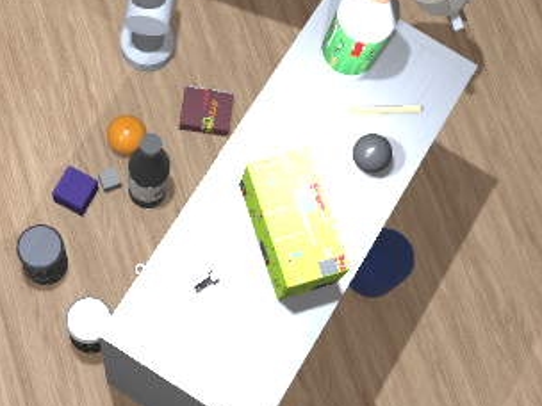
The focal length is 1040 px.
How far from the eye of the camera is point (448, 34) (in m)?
1.755

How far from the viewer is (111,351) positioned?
111.4 cm

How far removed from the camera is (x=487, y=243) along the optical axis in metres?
1.666

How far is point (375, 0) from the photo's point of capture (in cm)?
100.8

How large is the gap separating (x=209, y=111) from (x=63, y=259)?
0.339 meters

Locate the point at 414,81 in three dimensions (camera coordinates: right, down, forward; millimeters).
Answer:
(161, -138, 1172)

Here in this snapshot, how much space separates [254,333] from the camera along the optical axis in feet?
3.518

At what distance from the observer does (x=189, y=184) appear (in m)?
1.625

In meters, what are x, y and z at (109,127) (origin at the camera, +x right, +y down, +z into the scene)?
(-0.249, -0.117, 1.587)

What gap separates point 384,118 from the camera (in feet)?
3.789

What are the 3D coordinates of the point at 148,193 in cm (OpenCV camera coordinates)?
(-18.0, -1.4, 152.1)

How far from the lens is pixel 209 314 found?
3.515 feet

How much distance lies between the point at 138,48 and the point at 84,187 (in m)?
0.248

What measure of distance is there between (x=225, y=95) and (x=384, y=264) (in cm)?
36.5

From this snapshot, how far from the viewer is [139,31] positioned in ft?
5.034
